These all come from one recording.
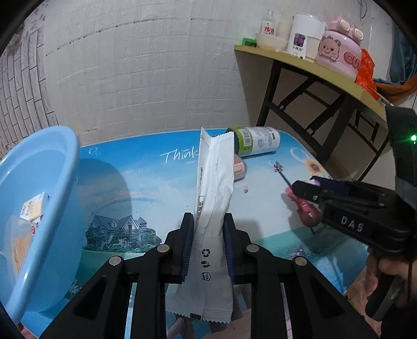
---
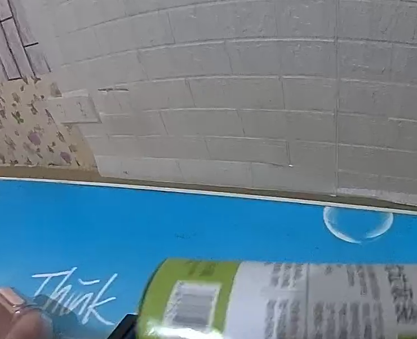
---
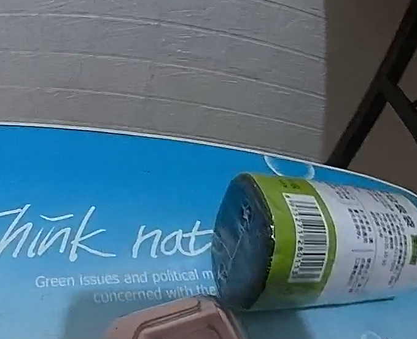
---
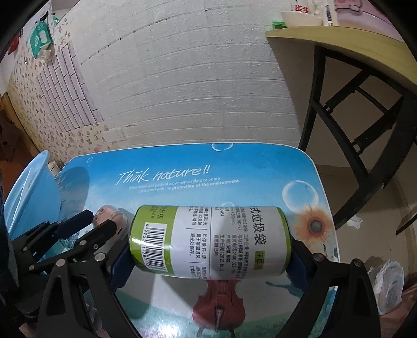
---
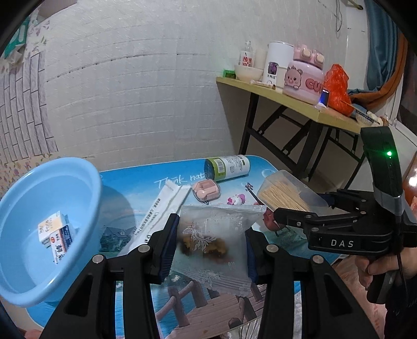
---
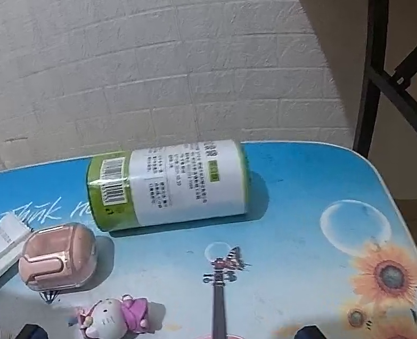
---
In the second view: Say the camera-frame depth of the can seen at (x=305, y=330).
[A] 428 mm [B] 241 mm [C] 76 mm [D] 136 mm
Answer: [C] 76 mm
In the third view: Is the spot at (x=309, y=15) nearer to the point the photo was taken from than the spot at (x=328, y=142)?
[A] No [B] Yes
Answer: [B] Yes
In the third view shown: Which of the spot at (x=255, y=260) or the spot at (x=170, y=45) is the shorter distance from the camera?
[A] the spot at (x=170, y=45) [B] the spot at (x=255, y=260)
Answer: [B] the spot at (x=255, y=260)
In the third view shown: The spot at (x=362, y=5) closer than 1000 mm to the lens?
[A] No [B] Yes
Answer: [B] Yes
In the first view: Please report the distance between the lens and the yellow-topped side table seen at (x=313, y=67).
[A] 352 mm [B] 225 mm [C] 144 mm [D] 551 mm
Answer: [B] 225 mm
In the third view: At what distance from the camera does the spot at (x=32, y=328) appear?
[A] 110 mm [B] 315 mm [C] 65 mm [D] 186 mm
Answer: [A] 110 mm
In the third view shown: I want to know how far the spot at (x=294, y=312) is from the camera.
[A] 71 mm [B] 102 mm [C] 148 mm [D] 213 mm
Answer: [C] 148 mm
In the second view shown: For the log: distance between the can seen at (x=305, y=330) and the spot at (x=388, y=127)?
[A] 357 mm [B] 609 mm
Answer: [B] 609 mm
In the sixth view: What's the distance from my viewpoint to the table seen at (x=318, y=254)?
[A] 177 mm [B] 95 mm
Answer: [A] 177 mm
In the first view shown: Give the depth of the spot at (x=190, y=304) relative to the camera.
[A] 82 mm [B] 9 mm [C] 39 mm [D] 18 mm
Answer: [A] 82 mm
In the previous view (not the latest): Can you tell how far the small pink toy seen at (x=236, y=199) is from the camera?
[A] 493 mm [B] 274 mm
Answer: [B] 274 mm
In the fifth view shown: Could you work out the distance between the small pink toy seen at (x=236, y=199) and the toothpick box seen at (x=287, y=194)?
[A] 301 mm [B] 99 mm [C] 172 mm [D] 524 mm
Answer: [B] 99 mm
